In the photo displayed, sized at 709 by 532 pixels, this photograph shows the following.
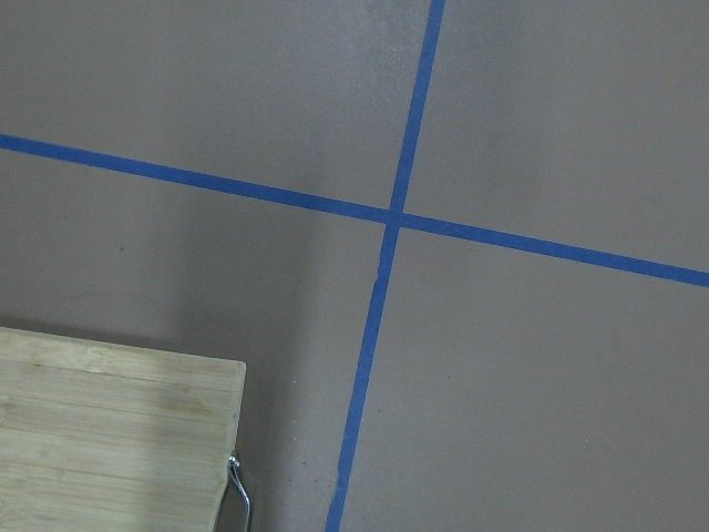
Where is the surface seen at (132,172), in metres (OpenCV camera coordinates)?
(-0.160, -0.066, 0.368)

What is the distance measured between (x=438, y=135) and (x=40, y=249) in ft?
0.978

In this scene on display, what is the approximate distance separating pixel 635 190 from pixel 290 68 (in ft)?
0.868

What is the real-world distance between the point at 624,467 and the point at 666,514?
46mm

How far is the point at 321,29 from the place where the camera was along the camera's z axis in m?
0.371

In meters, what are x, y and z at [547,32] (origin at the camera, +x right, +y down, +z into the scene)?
(0.141, -0.169, 0.372)

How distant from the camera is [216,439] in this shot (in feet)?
1.136

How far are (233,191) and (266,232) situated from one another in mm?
38

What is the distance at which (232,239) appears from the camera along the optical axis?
36.7cm

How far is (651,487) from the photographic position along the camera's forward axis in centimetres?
36.6

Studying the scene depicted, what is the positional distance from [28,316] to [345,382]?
0.761ft

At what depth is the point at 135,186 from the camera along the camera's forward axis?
36.8cm

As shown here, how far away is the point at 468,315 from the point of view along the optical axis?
0.367 metres

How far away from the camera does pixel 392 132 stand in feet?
1.212

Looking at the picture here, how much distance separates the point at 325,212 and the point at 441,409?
16.4cm

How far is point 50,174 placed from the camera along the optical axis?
368 mm

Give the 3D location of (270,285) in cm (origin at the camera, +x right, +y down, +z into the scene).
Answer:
(-6.0, 1.5, 36.7)

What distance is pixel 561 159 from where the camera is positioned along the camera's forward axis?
0.370 m
